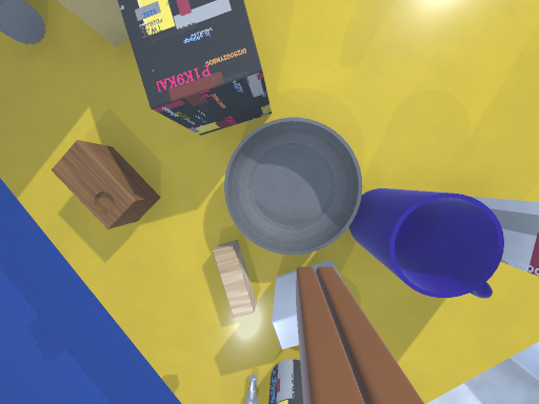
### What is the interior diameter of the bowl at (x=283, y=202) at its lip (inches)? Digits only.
4.6

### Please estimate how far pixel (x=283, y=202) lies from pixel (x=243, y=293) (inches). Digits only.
4.1

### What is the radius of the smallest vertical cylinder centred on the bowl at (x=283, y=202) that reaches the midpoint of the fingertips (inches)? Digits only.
1.3

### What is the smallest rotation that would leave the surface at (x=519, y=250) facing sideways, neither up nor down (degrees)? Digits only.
0

